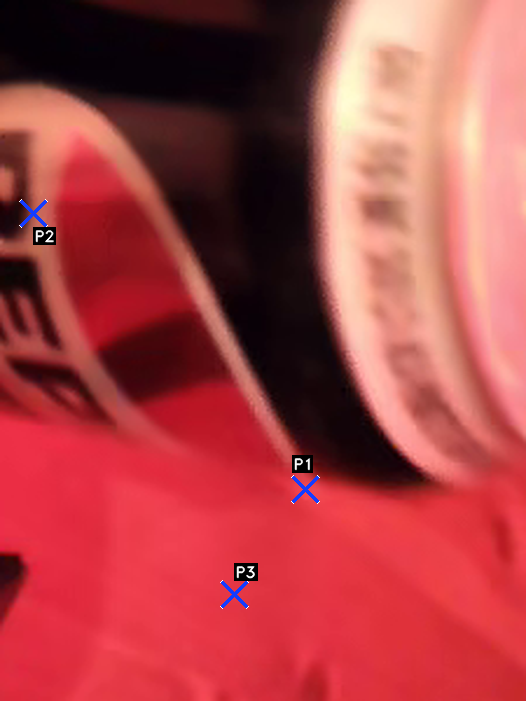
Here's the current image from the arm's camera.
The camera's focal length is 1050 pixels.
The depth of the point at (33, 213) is 10.2 cm.
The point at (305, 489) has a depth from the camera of 27.0 cm.
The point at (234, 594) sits 25.1 cm from the camera.
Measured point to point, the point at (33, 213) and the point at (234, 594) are 16.5 cm apart.
